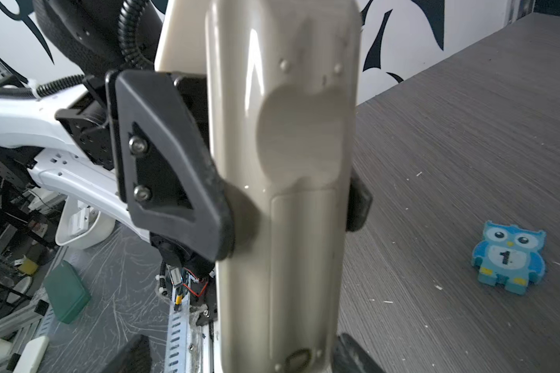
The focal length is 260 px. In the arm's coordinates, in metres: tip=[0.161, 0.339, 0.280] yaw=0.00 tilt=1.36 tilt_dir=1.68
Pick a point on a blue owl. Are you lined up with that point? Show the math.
Blue owl: pixel (508, 260)
Spot straight below the gripper: (238, 346)
Gap right in the image ≈ 0.199 m
Gap up in the image ≈ 0.130 m
Image right, in the arm's axes = (cos(yaw), sin(yaw)) = (cos(0.00), sin(0.00)) = (1.000, 0.000)
Image up, in the arm's axes = (-sin(yaw), cos(yaw)) = (0.000, 1.000)
Move = gap right * image right + gap up * image up = 0.199 * (1.000, 0.000) + 0.130 * (0.000, 1.000) = (0.199, 0.130) m
New position = tip + move = (0.161, 0.339) + (0.199, 0.130) = (0.360, 0.469) m
Length of the move = sqrt(0.199^2 + 0.130^2) = 0.238 m
Lined up (within 0.02 m)? 0.238 >= 0.02, so no
